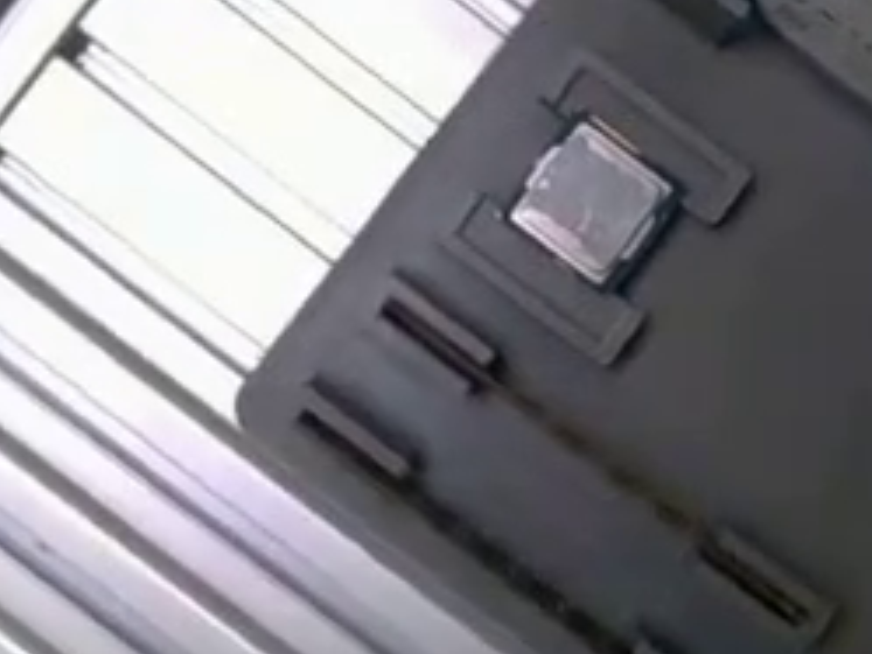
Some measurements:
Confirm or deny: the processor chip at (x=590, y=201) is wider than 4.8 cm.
no
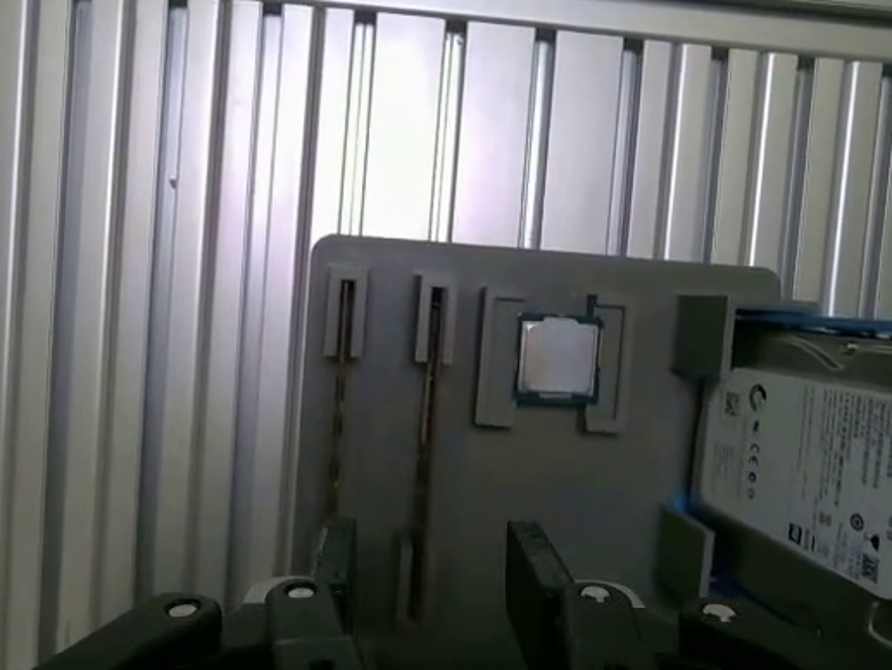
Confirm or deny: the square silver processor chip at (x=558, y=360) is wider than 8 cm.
no
